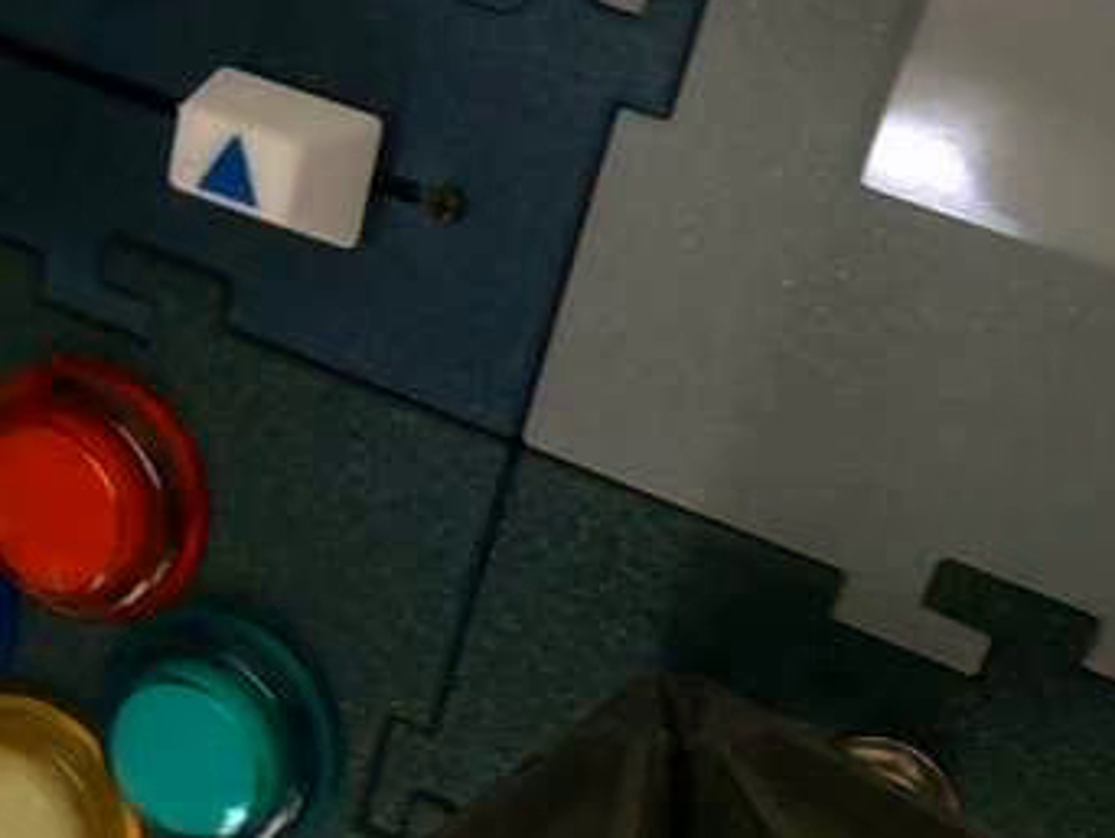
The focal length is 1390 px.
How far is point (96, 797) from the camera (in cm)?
17.2
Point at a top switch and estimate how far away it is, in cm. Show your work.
Location: (278, 148)
Endpoints: (176, 119), (370, 186)
Size in pixels = sqrt((370 - 176)^2 + (186 - 119)^2) = 205 px
Actual size: about 2.0 cm
Distance from the camera = focal length * actual size / size in pixels = 1390 * 2.0 / 205 = 13.6 cm
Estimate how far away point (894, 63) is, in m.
0.124
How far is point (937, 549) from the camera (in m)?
0.134
